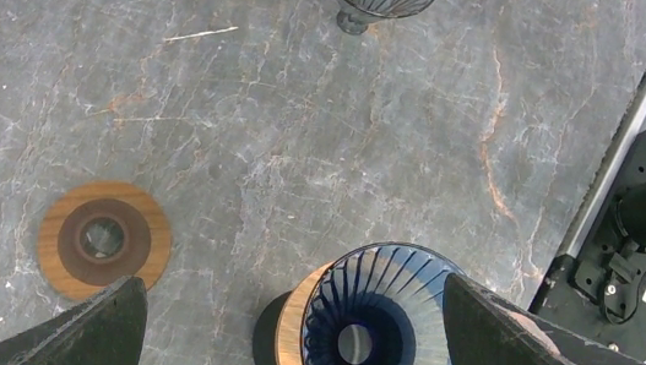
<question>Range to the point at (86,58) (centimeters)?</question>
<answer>45.7 centimeters</answer>
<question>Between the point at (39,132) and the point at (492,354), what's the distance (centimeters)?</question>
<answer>42.4 centimeters</answer>
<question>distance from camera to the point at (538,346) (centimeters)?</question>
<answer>9.2 centimeters</answer>
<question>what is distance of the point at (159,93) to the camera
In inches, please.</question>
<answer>18.2 inches</answer>
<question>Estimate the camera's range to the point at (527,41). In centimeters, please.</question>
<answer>57.9 centimeters</answer>
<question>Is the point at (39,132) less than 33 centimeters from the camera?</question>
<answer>no</answer>
